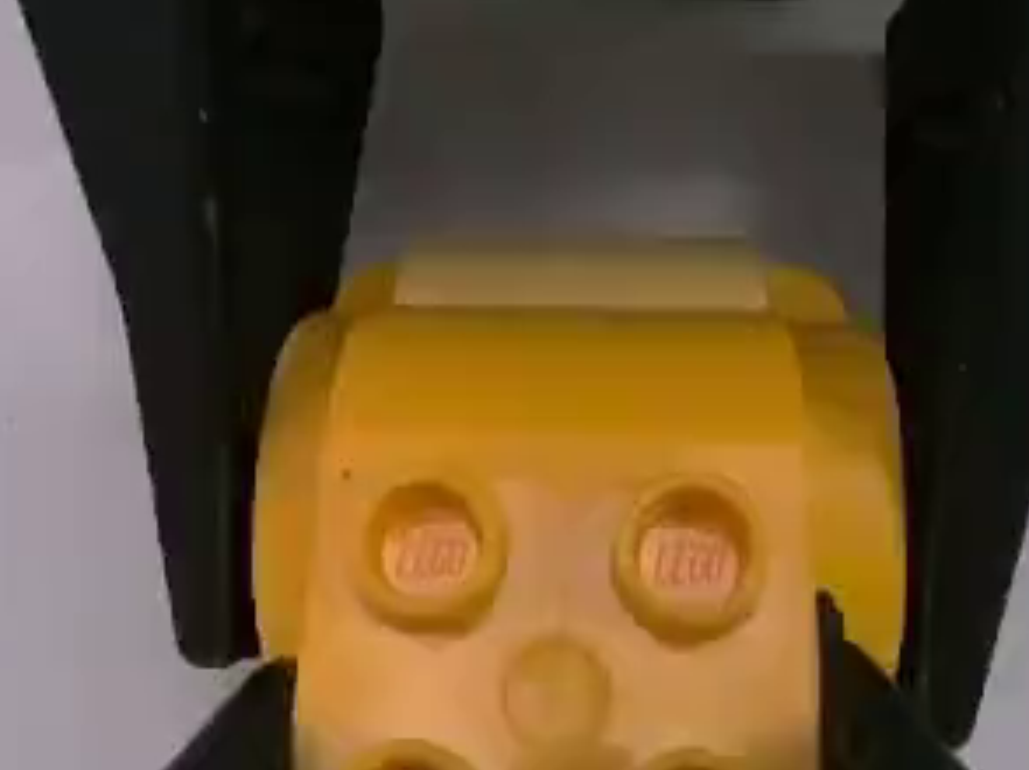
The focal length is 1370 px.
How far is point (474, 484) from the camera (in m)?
0.09
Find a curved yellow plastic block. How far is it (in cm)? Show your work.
Location: (565, 484)
Opposite edges: (295, 654), (894, 654)
Span in the image = 894 - 295 = 599 px
True span: about 4.1 cm
Depth = focal length * true span / span in the image = 1370 * 4.1 / 599 = 9.4 cm
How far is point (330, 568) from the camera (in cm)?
8.8
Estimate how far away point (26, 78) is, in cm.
17.5
